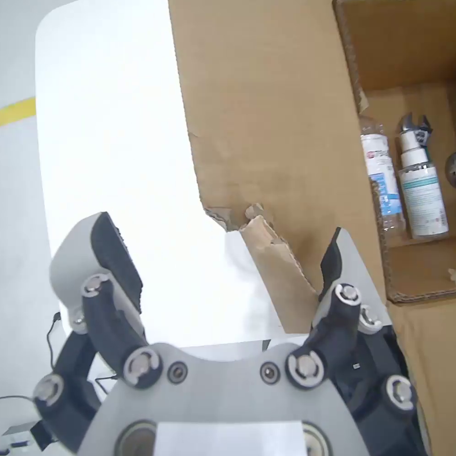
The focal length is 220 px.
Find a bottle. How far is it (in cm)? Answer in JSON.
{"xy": [419, 182], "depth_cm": 26.2}
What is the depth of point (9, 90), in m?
1.05
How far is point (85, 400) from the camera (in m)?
0.07
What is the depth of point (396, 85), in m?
0.28
